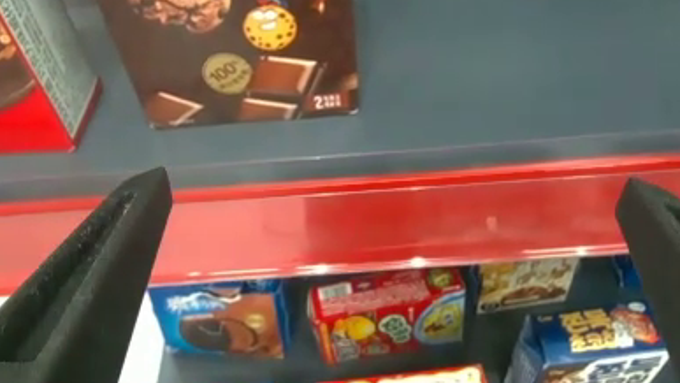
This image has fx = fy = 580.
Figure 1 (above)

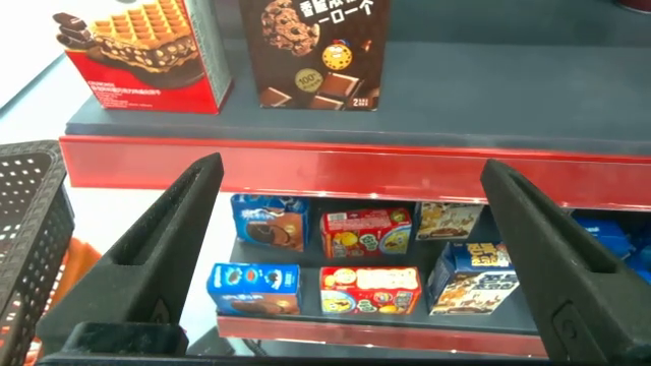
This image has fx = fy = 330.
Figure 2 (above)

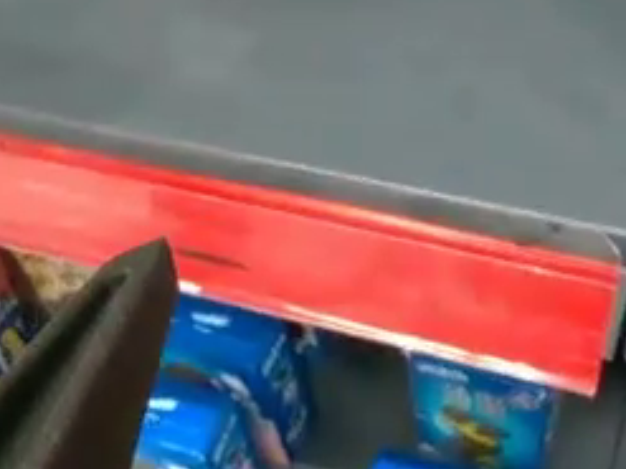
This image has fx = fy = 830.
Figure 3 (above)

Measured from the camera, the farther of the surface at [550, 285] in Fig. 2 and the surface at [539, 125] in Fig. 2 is the surface at [539, 125] in Fig. 2.
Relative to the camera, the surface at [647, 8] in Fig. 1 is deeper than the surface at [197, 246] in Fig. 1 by 2.4 in.
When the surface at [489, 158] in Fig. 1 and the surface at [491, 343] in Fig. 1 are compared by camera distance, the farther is the surface at [491, 343] in Fig. 1.
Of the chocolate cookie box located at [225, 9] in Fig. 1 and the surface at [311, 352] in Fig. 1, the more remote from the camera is the surface at [311, 352] in Fig. 1.
